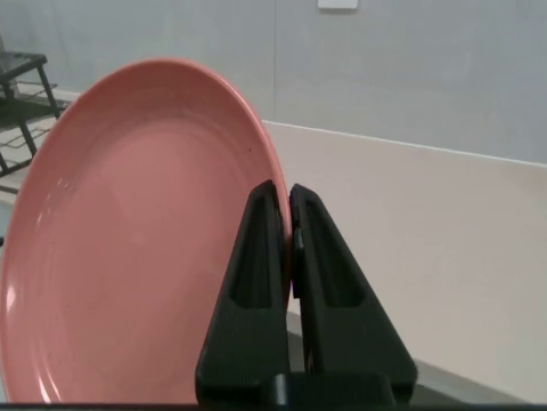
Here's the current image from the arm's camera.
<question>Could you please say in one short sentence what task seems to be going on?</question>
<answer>A gripper appears to be holding up a plate, perhaps to move it somewhere.</answer>
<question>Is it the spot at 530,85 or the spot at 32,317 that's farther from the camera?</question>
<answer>spot at 530,85</answer>
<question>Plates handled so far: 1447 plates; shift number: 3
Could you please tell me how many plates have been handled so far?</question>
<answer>1447 plates</answer>
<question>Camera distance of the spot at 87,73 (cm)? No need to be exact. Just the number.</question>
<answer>122</answer>
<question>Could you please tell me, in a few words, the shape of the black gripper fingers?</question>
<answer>Long and tapering towards the tips</answer>
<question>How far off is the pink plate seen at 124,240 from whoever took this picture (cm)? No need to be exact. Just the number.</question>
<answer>17</answer>
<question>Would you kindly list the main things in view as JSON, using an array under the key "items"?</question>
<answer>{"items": ["pink plate", "black gripper fingers", "pale flat surface", "light grey wall", "dark rack-like frame"]}</answer>
